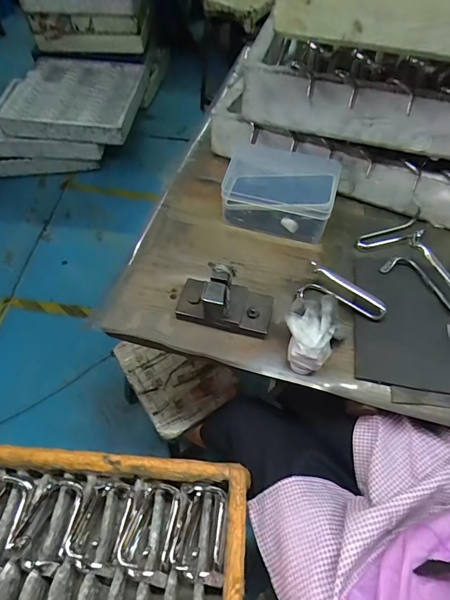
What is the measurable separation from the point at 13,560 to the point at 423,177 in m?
0.79

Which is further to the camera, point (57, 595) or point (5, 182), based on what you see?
point (5, 182)

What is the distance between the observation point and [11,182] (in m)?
1.90

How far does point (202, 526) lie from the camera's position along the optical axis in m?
0.54

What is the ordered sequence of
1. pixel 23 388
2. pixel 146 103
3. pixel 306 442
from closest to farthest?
pixel 306 442 → pixel 23 388 → pixel 146 103

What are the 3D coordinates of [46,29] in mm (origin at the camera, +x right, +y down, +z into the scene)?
(-894, -1356, 1959)

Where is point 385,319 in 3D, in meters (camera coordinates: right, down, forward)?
(0.227, 0.028, 0.554)

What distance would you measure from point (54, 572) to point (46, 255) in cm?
145.0

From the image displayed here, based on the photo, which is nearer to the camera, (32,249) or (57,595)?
(57,595)

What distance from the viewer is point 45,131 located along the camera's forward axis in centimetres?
177.2

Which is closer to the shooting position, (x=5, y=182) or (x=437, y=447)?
(x=437, y=447)

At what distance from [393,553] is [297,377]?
0.22m

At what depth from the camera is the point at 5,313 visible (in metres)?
1.49

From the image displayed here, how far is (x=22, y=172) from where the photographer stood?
1911mm

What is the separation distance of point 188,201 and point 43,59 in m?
1.89

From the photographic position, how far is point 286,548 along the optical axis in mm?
483

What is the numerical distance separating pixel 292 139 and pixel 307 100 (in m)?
0.10

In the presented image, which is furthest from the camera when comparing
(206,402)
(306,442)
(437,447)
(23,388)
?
(23,388)

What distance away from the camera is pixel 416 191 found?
644 mm

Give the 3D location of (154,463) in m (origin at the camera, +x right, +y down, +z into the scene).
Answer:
(-0.099, 0.231, 0.551)

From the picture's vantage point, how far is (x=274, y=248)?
0.65 m

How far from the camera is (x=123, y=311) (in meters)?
0.56

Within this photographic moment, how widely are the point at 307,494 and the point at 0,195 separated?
1931 mm
